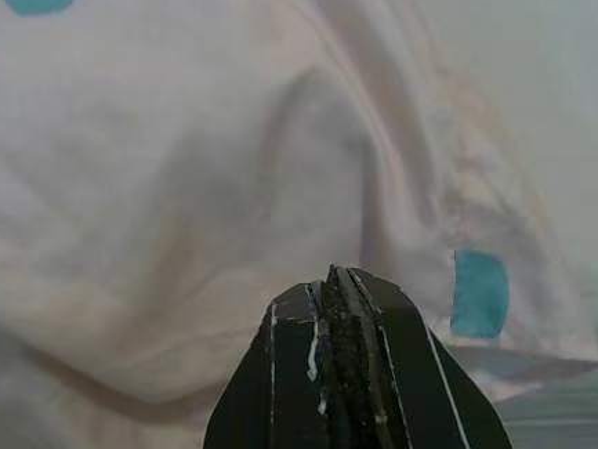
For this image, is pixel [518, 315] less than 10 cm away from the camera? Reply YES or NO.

NO.

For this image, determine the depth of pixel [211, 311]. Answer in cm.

19.7 cm.

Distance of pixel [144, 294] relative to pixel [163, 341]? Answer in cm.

2.2 cm.

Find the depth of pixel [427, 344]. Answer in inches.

2.9 in.

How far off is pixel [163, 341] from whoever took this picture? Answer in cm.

19.2 cm.

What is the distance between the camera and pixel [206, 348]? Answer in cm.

20.2 cm.

